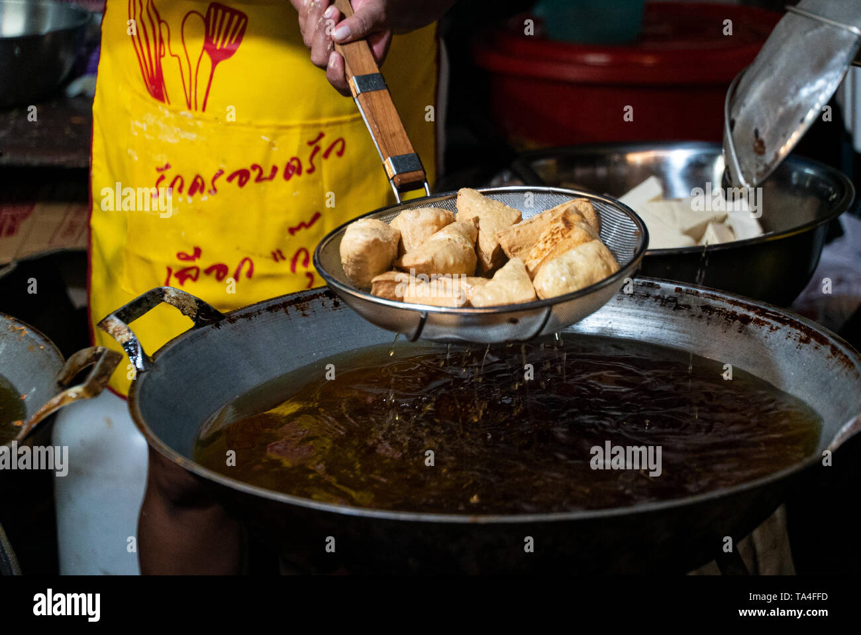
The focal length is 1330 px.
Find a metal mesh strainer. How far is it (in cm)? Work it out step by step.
Position in the image: (503, 316)
Edge pixels: (343, 298), (645, 249)
Apparent span = sqrt((645 - 343)^2 + (298 - 249)^2) = 306 px
True span: about 21.5 cm
Depth = focal length * true span / apparent span = 1330 * 21.5 / 306 = 93.4 cm
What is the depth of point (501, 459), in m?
0.910
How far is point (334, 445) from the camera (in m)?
0.935
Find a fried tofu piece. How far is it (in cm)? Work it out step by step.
Position in the image: (540, 224)
Edge pixels: (502, 246), (591, 205)
Apparent span = sqrt((591 - 502)^2 + (246 - 205)^2) = 98 px
True span: about 7.4 cm
Depth = focal length * true span / apparent span = 1330 * 7.4 / 98 = 100.4 cm
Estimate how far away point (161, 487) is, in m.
1.102
